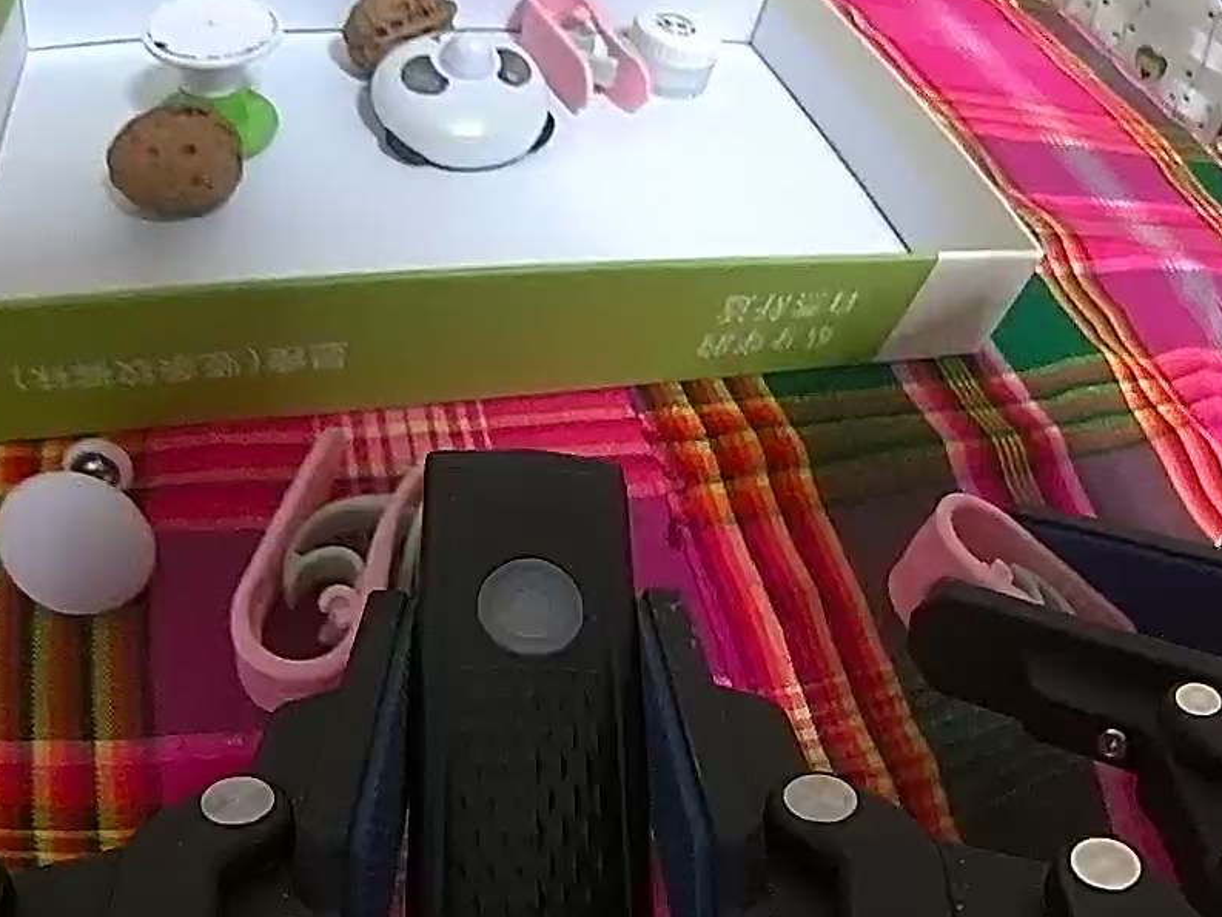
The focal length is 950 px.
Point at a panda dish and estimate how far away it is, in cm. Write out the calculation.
Pixel: (458, 97)
Opposite edges: (367, 102), (552, 102)
Apparent size = 552 - 367 = 185 px
Physical size ~ 4.7 cm
Depth = focal length * physical size / apparent size = 950 * 4.7 / 185 = 24.1 cm
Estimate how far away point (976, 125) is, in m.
0.310
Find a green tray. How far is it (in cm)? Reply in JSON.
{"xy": [370, 333], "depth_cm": 16.3}
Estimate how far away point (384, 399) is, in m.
0.176
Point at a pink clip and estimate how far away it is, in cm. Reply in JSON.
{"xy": [301, 595], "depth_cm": 14.1}
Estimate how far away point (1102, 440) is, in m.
0.210
